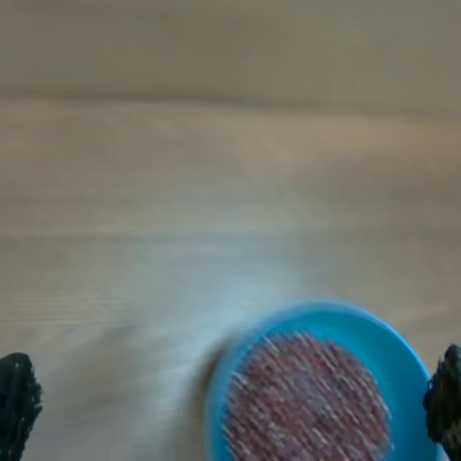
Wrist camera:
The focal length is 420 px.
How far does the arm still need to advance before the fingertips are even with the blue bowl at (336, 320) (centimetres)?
Around 19.8 centimetres to go.
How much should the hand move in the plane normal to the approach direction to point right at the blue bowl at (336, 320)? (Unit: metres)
Move the gripper 0.075 metres right and 0.139 metres down.
